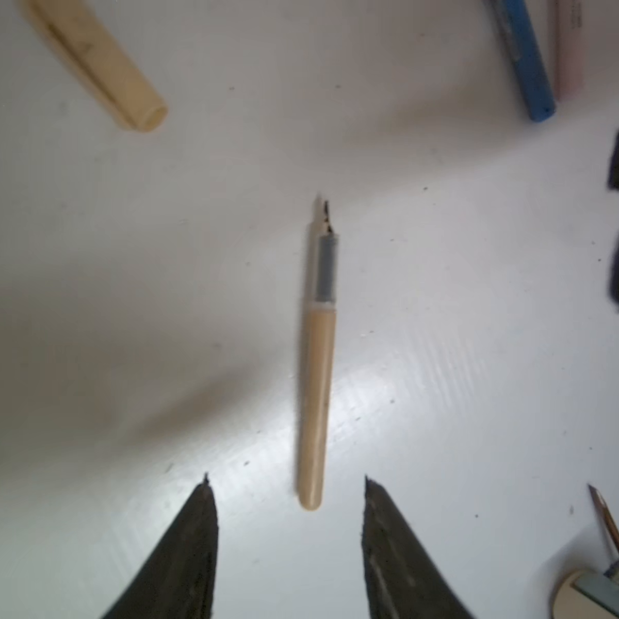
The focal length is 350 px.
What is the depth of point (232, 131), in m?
0.139
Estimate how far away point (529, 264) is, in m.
0.182
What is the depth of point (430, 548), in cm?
17.4
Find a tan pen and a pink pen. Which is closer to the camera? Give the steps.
Tan pen: pixel (316, 375), depth: about 15.3 cm
Pink pen: pixel (569, 48), depth: about 17.6 cm
Comparison: 15.3 < 17.6
Closer: tan pen
